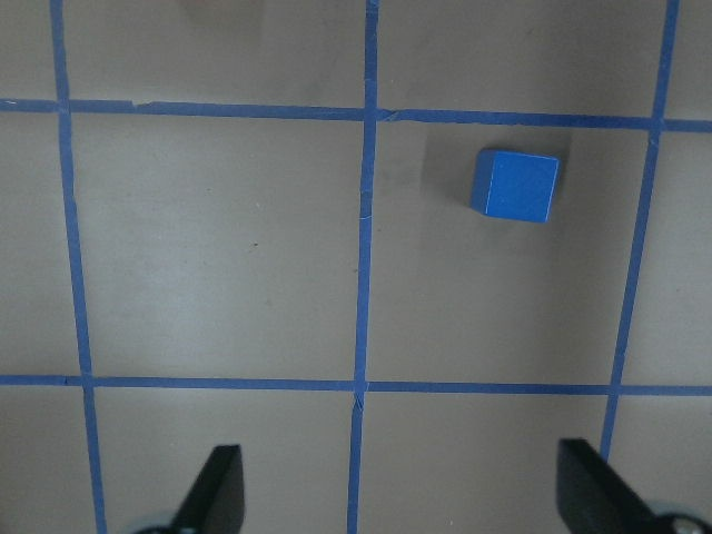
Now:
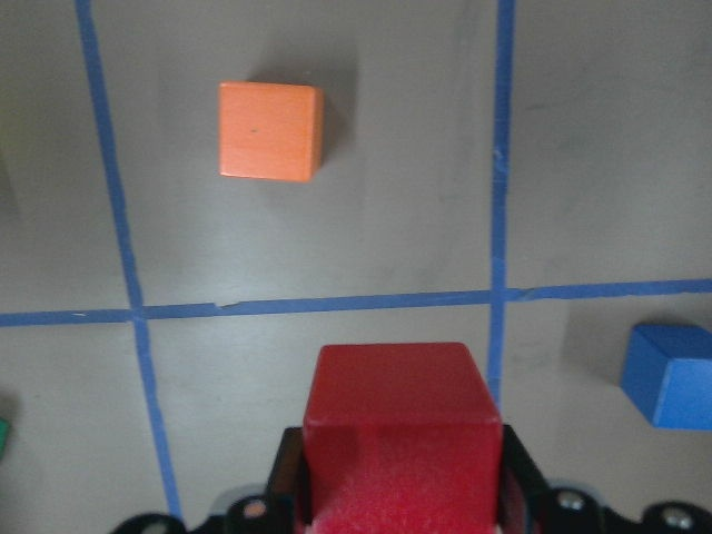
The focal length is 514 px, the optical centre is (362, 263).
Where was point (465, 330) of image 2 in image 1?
[343, 144]
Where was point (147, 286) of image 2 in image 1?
[74, 80]
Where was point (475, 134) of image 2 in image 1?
out of view
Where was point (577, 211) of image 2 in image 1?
[434, 44]
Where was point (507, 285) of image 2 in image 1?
[378, 105]
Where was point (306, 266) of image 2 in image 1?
[212, 73]
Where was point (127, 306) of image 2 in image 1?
[54, 98]
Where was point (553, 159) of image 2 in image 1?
out of view
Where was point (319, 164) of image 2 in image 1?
out of view
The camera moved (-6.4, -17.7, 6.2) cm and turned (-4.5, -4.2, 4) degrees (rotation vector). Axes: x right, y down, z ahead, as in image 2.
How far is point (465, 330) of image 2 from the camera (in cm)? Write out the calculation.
In image 1: (343, 144)
Lens distortion: small
Corrected for the turn = (343, 144) rotated by (4.5, 4.2, -4) degrees = (371, 101)
Parallax in y = 101 - 330 = -229 px
Pixels from centre = 101 - 263 = -162 px
Depth = (focal length · move down - pixels from centre · move ahead) / parallax = (514 · (-17.7) - (-162) · 6.2) / (-229) = (-9097.8 - (-1004.4)) / (-229) = -8093.4 / (-229) = 35.3 cm
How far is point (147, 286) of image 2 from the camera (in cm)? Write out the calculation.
In image 1: (74, 80)
Lens distortion: small
Corrected for the turn = (74, 80) rotated by (4.5, 4.2, -4) degrees = (101, 61)
Parallax in y = 61 - 286 = -225 px
Pixels from centre = 61 - 263 = -202 px
Depth = (focal length · move down - pixels from centre · move ahead) / parallax = (514 · (-17.7) - (-202) · 6.2) / (-225) = (-9097.8 - (-1252.4)) / (-225) = -7845.4 / (-225) = 34.9 cm
